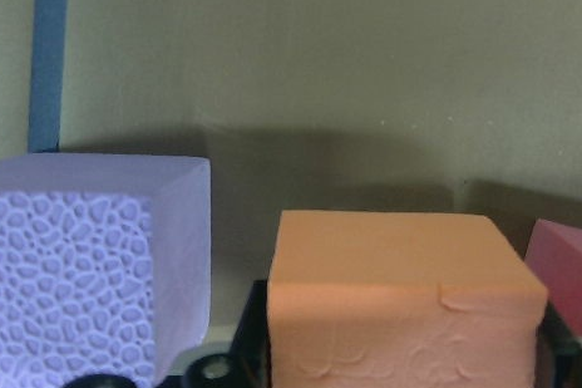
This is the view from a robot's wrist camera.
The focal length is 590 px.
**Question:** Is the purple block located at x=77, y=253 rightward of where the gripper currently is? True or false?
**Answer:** False.

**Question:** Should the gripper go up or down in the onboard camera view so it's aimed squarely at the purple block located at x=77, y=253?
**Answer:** up

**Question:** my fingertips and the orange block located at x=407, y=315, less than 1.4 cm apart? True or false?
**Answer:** False.

